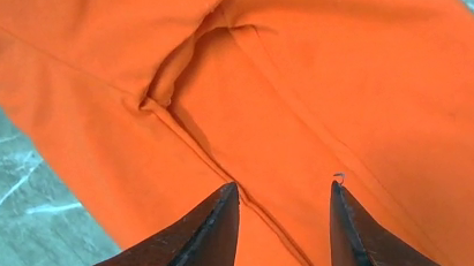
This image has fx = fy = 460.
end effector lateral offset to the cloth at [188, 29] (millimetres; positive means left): 53
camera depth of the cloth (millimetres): 237
